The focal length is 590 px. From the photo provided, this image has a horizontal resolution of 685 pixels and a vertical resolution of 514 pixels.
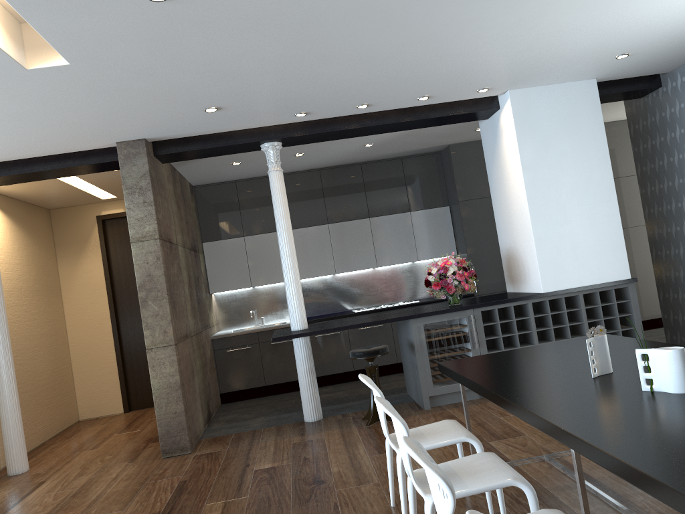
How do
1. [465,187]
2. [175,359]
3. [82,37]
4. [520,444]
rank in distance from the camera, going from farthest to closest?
[465,187]
[175,359]
[520,444]
[82,37]

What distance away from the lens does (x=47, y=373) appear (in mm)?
7481

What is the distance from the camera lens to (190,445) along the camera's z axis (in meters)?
5.57

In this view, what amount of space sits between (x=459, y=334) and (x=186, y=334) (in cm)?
281

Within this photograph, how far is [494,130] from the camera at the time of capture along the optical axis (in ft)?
21.3

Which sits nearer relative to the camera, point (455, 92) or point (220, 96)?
point (220, 96)

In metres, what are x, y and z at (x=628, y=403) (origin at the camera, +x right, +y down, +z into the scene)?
(1.13, 0.58, 2.33)

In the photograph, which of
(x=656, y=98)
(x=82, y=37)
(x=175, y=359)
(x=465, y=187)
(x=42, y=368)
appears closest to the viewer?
(x=82, y=37)

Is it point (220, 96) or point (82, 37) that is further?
point (220, 96)

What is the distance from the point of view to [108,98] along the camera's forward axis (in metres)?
4.45

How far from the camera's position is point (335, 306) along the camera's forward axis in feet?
28.7

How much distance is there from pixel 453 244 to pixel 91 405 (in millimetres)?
5581

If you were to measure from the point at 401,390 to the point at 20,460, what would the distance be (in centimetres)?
401

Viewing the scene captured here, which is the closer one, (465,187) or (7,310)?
(7,310)

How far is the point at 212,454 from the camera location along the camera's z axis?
5.39 meters

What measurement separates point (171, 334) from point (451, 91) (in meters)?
3.52

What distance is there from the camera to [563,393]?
2639mm

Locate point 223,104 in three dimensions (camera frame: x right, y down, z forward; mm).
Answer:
(-1009, -1285, 5010)

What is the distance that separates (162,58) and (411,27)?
1672mm

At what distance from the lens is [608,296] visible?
6112 mm

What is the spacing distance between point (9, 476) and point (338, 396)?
138 inches

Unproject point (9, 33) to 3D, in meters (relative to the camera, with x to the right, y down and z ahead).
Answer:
(-1.99, -1.34, 3.55)

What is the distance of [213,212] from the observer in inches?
327
